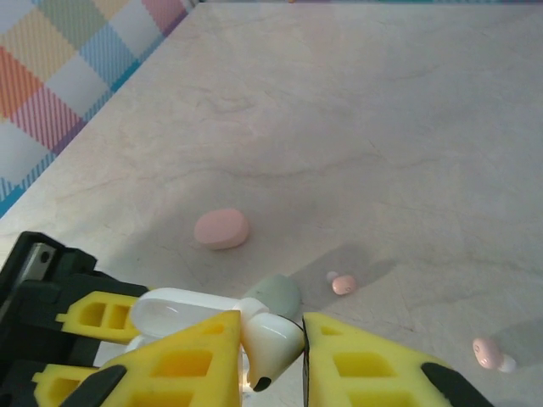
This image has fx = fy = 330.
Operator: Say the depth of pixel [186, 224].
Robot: The depth is 41.3 cm.
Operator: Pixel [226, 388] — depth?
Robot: Looks like 6.0 cm.
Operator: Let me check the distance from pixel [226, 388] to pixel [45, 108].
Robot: About 71.2 cm apart.
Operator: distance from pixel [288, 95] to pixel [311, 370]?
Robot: Estimated: 44.4 cm.
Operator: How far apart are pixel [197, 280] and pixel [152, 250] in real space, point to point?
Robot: Roughly 8.2 cm in a straight line.
